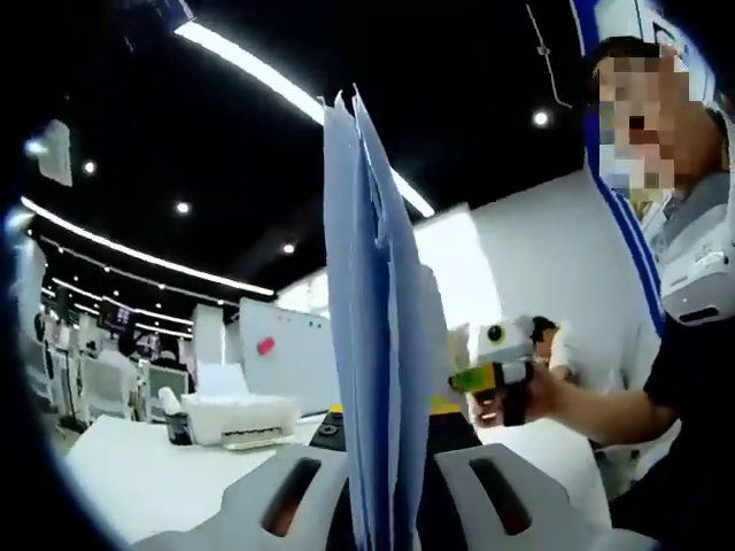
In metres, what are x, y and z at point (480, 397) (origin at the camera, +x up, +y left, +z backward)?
(-0.145, -0.108, -0.250)

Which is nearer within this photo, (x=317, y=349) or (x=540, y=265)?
(x=317, y=349)

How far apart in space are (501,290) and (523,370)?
2492mm

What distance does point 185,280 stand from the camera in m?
3.47

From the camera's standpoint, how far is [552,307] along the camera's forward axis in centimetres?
205.9

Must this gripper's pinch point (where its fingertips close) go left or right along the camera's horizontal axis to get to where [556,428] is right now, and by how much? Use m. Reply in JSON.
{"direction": "right", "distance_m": 0.384}

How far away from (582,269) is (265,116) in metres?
3.36

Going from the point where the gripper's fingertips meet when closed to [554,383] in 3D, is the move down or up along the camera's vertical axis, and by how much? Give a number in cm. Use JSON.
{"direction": "down", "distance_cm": 9.1}

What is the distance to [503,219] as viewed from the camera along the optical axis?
105.15 inches

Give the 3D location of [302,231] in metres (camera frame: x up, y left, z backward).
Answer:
(0.612, 1.183, -3.092)

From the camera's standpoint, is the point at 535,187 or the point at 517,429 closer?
the point at 517,429

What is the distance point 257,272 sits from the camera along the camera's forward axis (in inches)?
149.92

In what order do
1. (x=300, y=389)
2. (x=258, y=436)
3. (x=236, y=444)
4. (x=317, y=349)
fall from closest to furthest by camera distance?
(x=236, y=444)
(x=258, y=436)
(x=300, y=389)
(x=317, y=349)

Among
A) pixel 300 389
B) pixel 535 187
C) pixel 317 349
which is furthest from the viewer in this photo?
pixel 535 187

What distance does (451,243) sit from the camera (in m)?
2.87

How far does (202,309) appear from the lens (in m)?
4.03

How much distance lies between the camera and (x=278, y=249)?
10.979 ft

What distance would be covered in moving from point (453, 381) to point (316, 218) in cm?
301.3

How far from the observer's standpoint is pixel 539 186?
2.49 meters

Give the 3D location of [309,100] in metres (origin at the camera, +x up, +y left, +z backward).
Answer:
(1.132, 0.518, -1.191)

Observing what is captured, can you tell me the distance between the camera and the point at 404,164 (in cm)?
235.7

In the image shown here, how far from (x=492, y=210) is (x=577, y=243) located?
45.64 inches

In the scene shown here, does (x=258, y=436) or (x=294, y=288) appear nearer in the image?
(x=258, y=436)

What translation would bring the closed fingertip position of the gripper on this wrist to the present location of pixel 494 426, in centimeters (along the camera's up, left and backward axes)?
(-15.1, -14.2, -13.3)

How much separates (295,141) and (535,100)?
236.2 cm

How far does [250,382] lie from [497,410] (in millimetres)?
1071

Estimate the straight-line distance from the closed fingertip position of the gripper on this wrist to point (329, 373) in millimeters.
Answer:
1390
